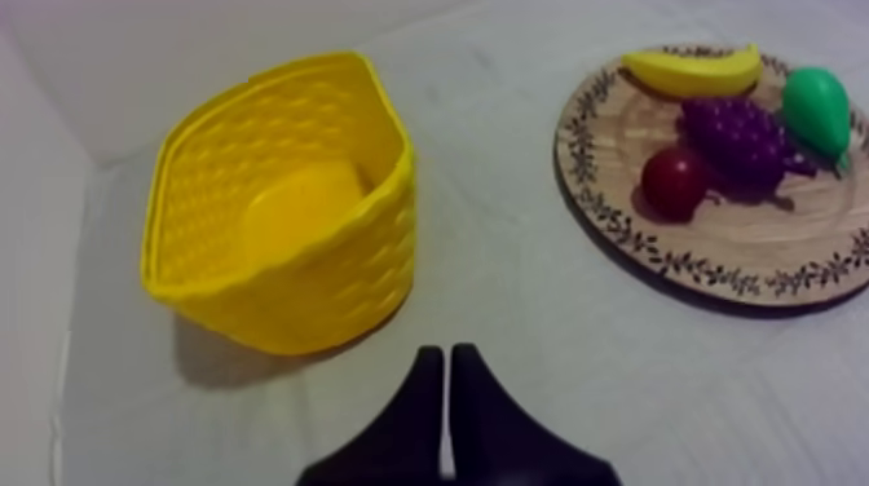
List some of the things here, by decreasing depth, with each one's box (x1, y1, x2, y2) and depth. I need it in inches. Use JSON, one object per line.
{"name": "yellow toy banana", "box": [622, 44, 763, 97], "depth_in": 15.7}
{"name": "red toy apple", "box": [641, 146, 710, 222], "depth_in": 12.5}
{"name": "green toy pear", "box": [782, 67, 851, 168], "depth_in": 12.4}
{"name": "purple toy grapes", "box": [681, 97, 816, 195], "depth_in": 12.2}
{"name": "yellow plastic basket", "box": [141, 53, 415, 354], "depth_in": 11.3}
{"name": "wooden plate", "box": [555, 54, 869, 306], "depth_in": 11.2}

